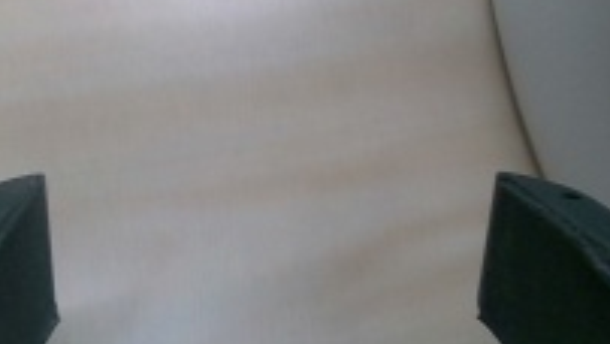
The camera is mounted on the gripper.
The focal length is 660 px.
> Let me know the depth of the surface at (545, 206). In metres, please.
0.093
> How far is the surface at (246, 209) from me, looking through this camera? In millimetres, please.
152
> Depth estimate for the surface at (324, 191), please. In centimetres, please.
16.0
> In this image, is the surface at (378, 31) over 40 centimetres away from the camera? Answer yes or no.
no
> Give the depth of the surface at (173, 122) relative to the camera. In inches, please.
6.2
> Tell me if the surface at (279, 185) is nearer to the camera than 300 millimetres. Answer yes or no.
yes
